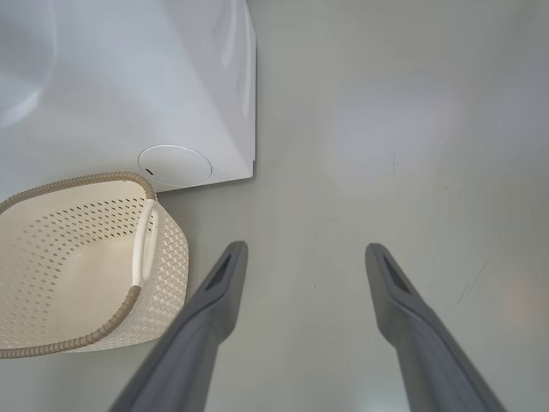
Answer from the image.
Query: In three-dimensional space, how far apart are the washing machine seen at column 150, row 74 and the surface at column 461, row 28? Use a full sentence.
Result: The vector from the washing machine seen at column 150, row 74 to the surface at column 461, row 28 has a length of 629 mm.
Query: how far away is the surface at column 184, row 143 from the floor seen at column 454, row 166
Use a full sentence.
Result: Measured in 3D, the distance from the floor seen at column 454, row 166 to the surface at column 184, row 143 is 410 mm.
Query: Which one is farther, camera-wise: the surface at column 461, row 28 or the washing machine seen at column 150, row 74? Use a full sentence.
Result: Between the surface at column 461, row 28 and the washing machine seen at column 150, row 74, the greater distance from the camera belongs to the surface at column 461, row 28.
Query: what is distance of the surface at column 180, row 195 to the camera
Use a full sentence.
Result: The z-distance from the camera to the surface at column 180, row 195 is 548 mm.
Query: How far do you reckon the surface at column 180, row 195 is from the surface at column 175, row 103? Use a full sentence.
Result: The Euclidean distance from the surface at column 180, row 195 to the surface at column 175, row 103 measures 216 mm.
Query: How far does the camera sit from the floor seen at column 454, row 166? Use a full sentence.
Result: In camera coordinates, the floor seen at column 454, row 166 has a depth of 447 mm.
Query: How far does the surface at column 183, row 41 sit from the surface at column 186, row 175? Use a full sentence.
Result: Measured point to point, the surface at column 186, row 175 and the surface at column 183, row 41 are 232 mm apart.
